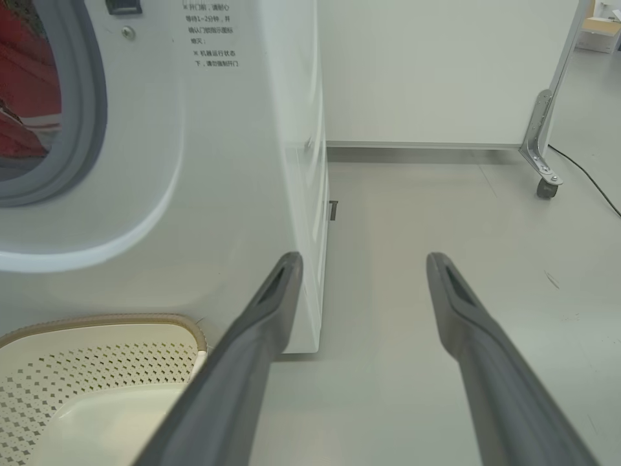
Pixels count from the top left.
55 centimetres — is the surface at x=150, y=305 closer than that to the camera? Write 1 for yes and 0 for no. Answer: 1
What's the camera-distance offset of the surface at x=347, y=335 beyond the washing machine seen at x=228, y=161 in centimeters? A rough figure will do. Just the number. Answer: 24
I need the actual distance from the washing machine seen at x=228, y=161 to the surface at x=264, y=438, not the on-screen one. (in centimeters) A rough figure will do. Just the number. Answer: 34
